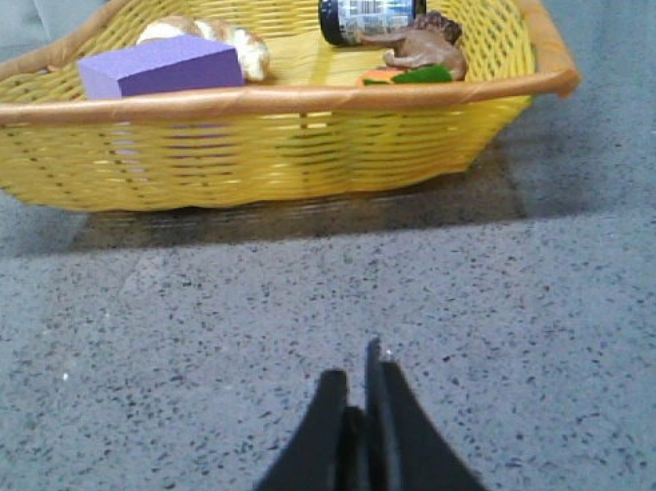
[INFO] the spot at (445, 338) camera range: 9.1in
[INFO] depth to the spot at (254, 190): 11.8in
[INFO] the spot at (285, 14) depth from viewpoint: 23.2in
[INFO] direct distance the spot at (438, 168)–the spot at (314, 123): 2.7in
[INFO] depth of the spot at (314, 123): 10.4in
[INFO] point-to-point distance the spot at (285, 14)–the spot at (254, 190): 13.4in
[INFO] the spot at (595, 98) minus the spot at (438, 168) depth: 4.3in
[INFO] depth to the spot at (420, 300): 9.9in
